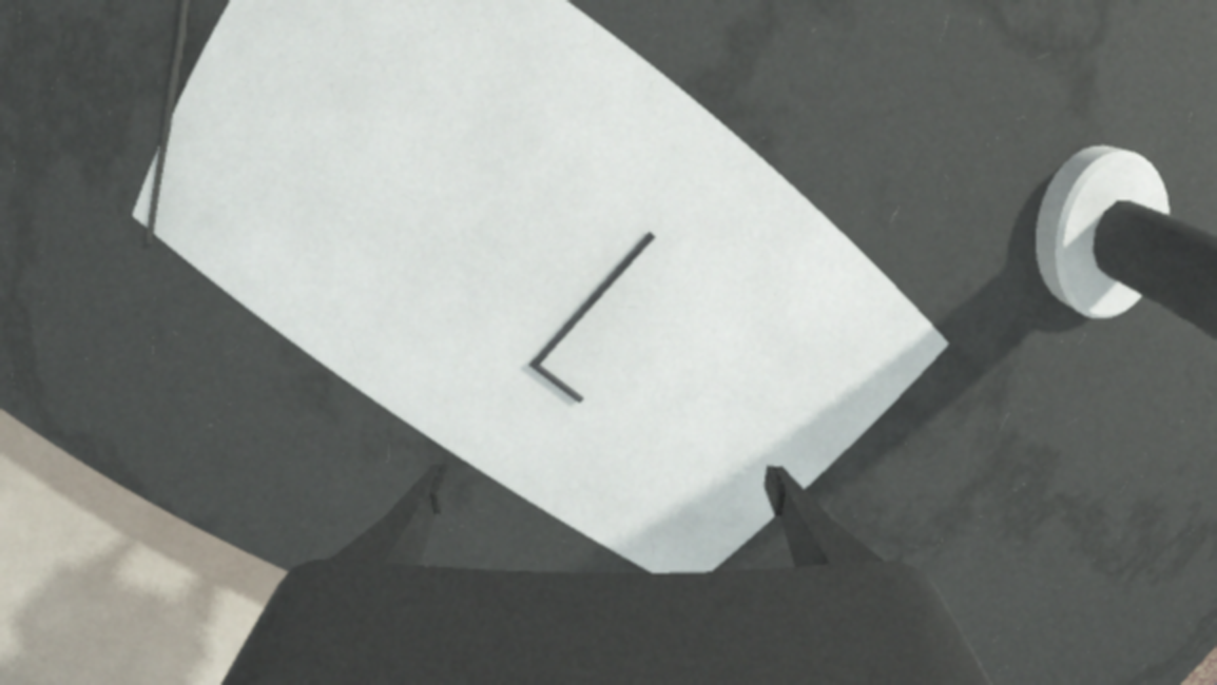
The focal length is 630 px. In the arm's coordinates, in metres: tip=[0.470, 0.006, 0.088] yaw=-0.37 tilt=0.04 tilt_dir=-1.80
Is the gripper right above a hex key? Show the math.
Hex key: pixel (582, 313)
Spot straight below the gripper: (607, 327)
Gap right in the picture ≈ -0.011 m
Gap up in the picture ≈ 0.009 m
Picture right, in the arm's axes = (cos(yaw), sin(yaw)) = (cos(-0.37), sin(-0.37)) = (0.932, -0.362)
Picture up, in the arm's axes = (-sin(yaw), cos(yaw)) = (0.362, 0.932)
Move = gap right × picture right + gap up × picture up = -0.011 × (0.932, -0.362) + 0.009 × (0.362, 0.932) = (-0.007, 0.012) m
Goal = tip + move = (0.470, 0.006) + (-0.007, 0.012) = (0.463, 0.018) m
Length of the move = √((-0.007)² + 0.012²) = 0.014 m
Lined up (within 0.02 m)? 0.014 < 0.02, so yes
